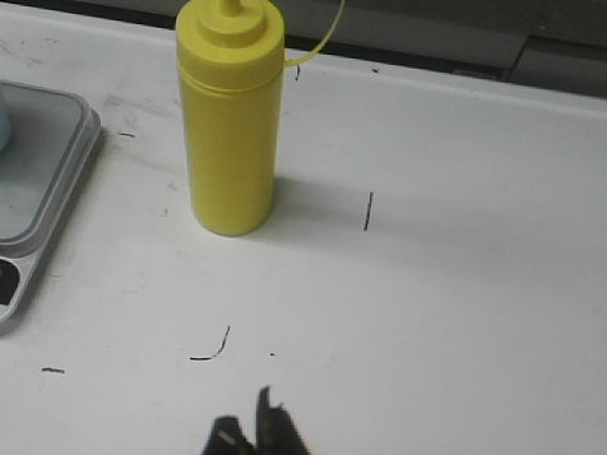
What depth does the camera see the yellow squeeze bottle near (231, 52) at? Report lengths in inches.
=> 13.2 inches
